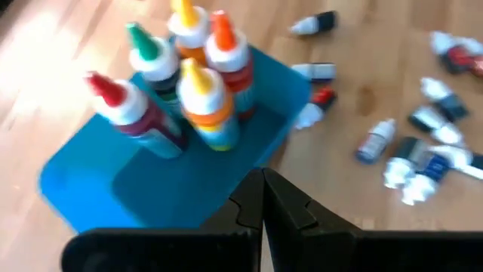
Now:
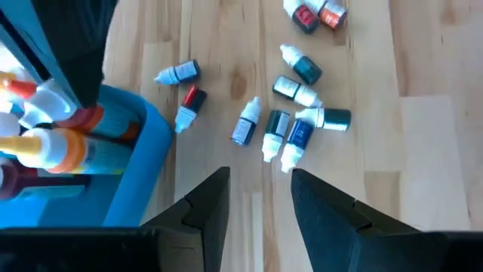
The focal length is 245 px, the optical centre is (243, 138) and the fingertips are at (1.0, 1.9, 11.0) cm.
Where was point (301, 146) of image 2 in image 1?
[437, 181]
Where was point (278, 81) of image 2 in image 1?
[419, 110]
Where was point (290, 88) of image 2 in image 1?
[434, 120]
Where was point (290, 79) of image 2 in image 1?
[436, 111]
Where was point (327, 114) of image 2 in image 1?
[473, 157]
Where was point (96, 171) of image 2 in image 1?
[220, 138]
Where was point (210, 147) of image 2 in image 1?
[326, 155]
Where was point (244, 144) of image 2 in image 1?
[367, 162]
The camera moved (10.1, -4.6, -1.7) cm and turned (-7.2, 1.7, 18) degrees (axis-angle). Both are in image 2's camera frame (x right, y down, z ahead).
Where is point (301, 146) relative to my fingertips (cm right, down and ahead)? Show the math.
Match in image 1: (437, 181)
Lens distortion: small
With the camera's turn undone = (437, 181) rotated by (7.2, -1.7, -18) degrees = (425, 90)
Disparity in x = 425 - 301 = 124 px
Pixels from centre = 425 - 243 = 182 px
Depth = (focal length * move right - pixels from centre * move ahead) / disparity = (245 * 10.1 - 182 * (-1.7)) / 124 = (2474.5 - (-309.4)) / 124 = 2783.9 / 124 = 22.5 cm
Right of the camera = (x - centre x) * depth / focal length = (301 - 243) * 22.5 / 245 = 5.3 cm
Down from the camera = (y - centre y) * depth / focal length = (146 - 138) * 22.5 / 245 = 0.7 cm
From the fingertips = (right, down, depth) - fingertips = (5.3, 0.7, 22.5) - (1.0, 1.9, 11.0) = (4.3, -1.2, 11.5) cm
Would the fingertips close on that exact spot? no
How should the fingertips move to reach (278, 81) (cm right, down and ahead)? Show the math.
Match in image 1: (419, 110)
Lens distortion: small
With the camera's turn undone = (419, 110) rotated by (7.2, -1.7, -18) degrees = (392, 26)
Disparity in x = 392 - 278 = 114 px
Pixels from centre = 392 - 243 = 149 px
Depth = (focal length * move right - pixels from centre * move ahead) / disparity = (245 * 10.1 - 149 * (-1.7)) / 114 = (2474.5 - (-253.3)) / 114 = 2727.8 / 114 = 23.9 cm
Right of the camera = (x - centre x) * depth / focal length = (278 - 243) * 23.9 / 245 = 3.4 cm
Down from the camera = (y - centre y) * depth / focal length = (81 - 138) * 23.9 / 245 = -5.6 cm
From the fingertips = (right, down, depth) - fingertips = (3.4, -5.6, 23.9) - (1.0, 1.9, 11.0) = (2.4, -7.5, 12.9) cm
Would the fingertips close on that exact spot? no
